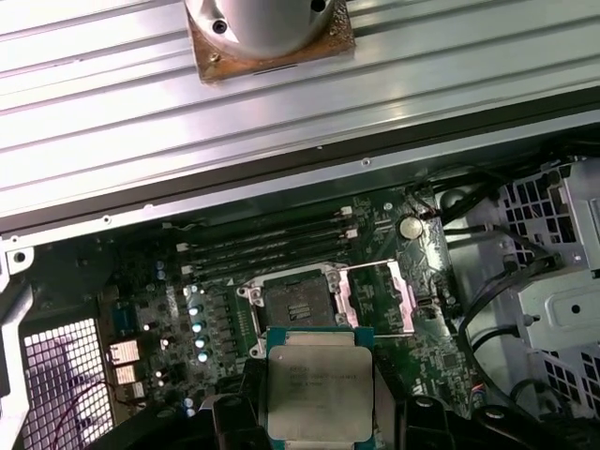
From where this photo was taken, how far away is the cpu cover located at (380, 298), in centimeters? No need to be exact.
33 centimeters.
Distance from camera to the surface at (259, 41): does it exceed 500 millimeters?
No.
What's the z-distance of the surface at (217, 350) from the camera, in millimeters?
332 millimeters.
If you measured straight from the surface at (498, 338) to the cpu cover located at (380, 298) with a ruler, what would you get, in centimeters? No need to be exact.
12 centimeters.
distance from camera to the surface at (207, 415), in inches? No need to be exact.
4 inches.
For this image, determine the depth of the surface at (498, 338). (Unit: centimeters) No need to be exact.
34 centimeters.
